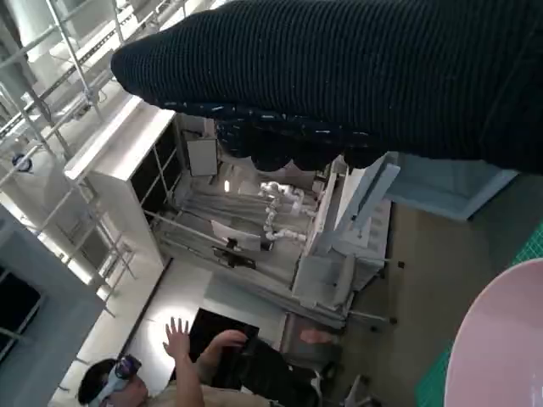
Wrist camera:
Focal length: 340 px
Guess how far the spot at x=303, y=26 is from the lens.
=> Roughly 3.0 inches.
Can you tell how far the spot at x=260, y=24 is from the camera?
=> Roughly 3.1 inches.
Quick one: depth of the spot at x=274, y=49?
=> Roughly 3.1 inches.
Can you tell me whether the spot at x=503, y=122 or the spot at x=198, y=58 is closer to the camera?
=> The spot at x=503, y=122.
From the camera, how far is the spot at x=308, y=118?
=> Roughly 3.2 inches.
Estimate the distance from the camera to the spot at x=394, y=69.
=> Roughly 2.7 inches.
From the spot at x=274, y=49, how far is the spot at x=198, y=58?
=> Roughly 0.8 inches.
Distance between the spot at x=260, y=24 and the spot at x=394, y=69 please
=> Roughly 1.3 inches.
